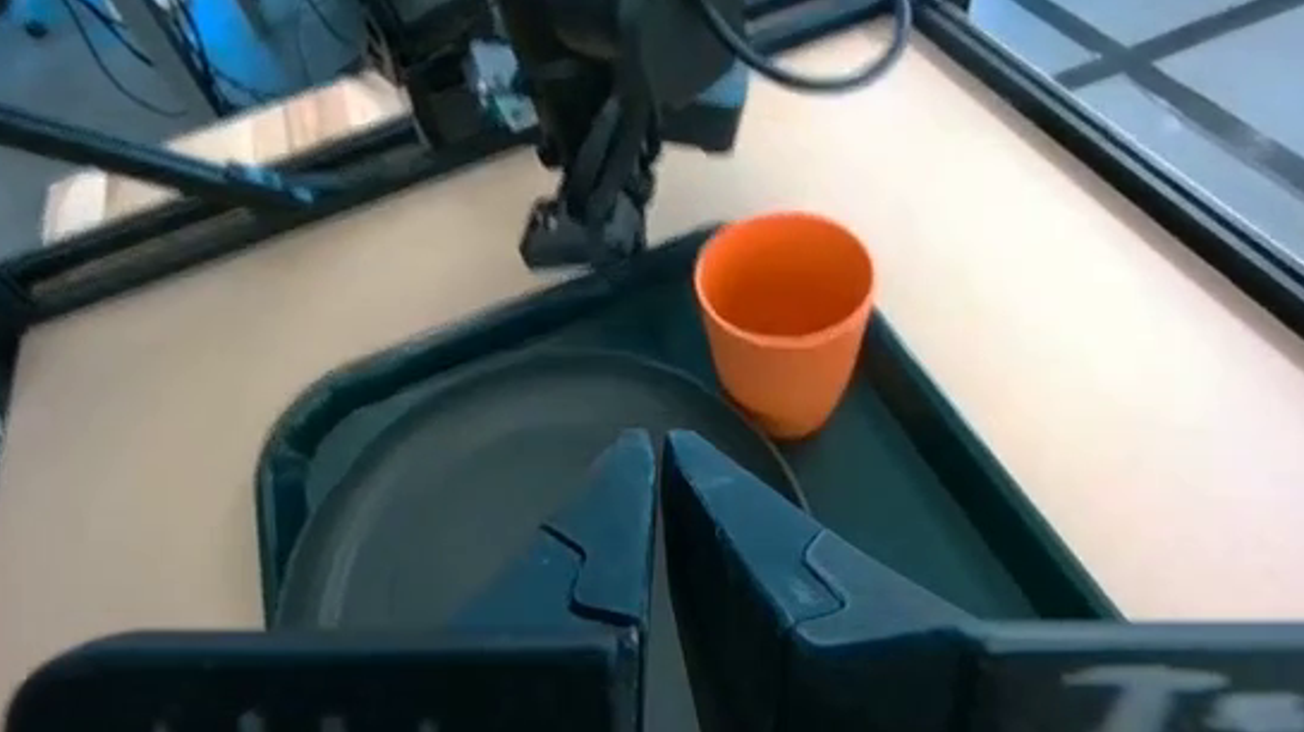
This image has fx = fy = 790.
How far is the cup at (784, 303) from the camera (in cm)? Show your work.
Actual size ≈ 11.7 cm
Endpoints: (784, 211), (784, 438)
Size in pixels = 438 - 211 = 227 px
Depth = focal length · actual size / size in pixels = 790 · 11.7 / 227 = 40.7 cm
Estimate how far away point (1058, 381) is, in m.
0.410
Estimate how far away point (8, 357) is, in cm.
56.4
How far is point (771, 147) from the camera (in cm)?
55.7
